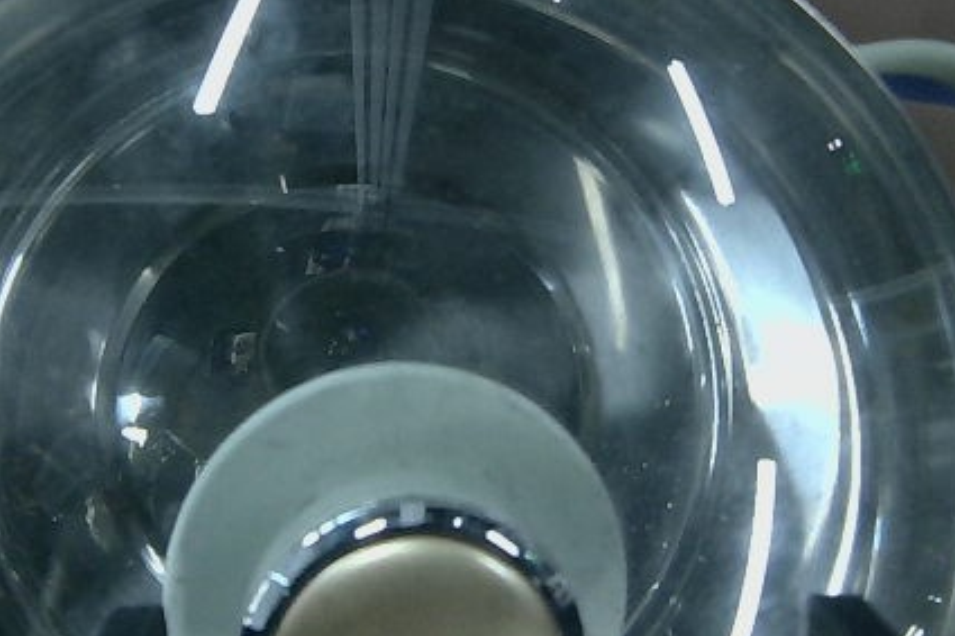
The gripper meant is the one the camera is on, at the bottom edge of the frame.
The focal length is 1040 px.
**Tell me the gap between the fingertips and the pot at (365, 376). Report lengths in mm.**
Roughly 44 mm.

